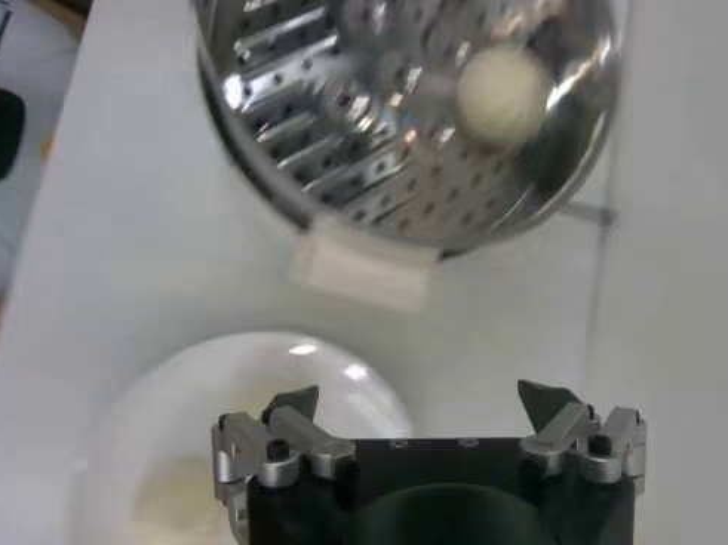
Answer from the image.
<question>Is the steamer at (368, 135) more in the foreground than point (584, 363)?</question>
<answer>yes</answer>
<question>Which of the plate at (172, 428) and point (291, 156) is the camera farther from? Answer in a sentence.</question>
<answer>The plate at (172, 428) is more distant.</answer>
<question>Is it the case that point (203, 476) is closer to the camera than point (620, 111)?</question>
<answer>yes</answer>
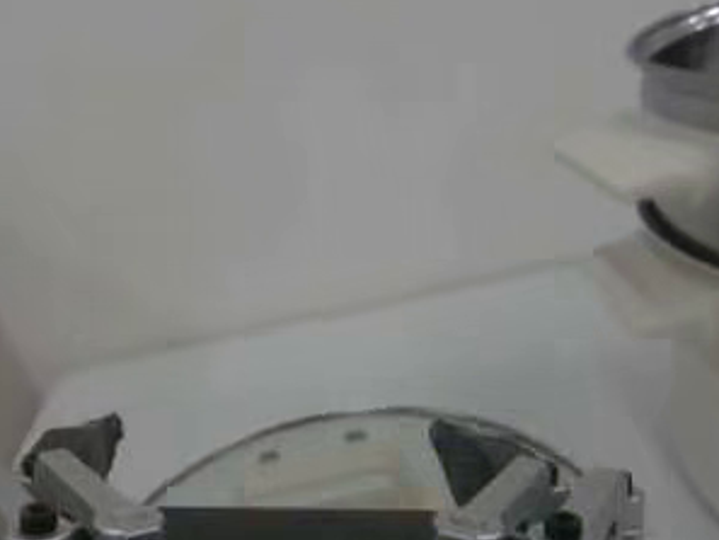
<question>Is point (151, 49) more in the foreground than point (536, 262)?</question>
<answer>yes</answer>
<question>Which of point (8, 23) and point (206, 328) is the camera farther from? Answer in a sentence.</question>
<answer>Point (206, 328) is more distant.</answer>
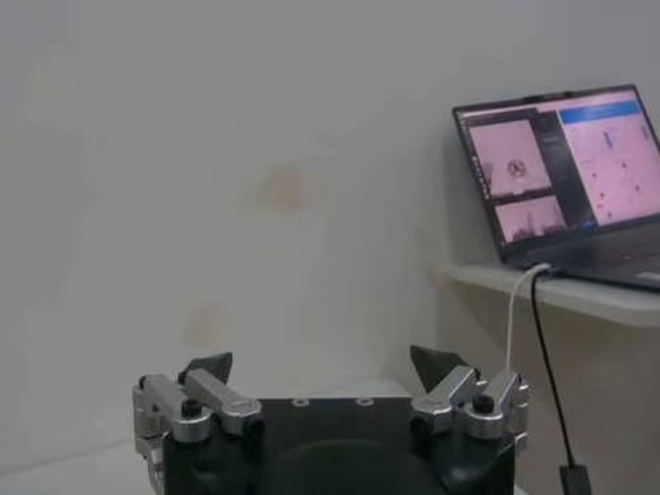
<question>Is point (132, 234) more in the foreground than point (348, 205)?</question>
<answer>yes</answer>
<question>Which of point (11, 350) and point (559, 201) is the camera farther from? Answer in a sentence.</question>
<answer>Point (559, 201) is more distant.</answer>
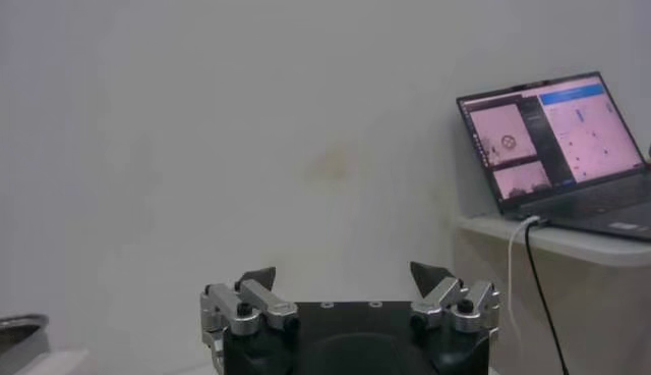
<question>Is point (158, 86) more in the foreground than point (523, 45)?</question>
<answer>yes</answer>
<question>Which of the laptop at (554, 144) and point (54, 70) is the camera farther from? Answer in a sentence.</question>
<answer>The laptop at (554, 144) is more distant.</answer>
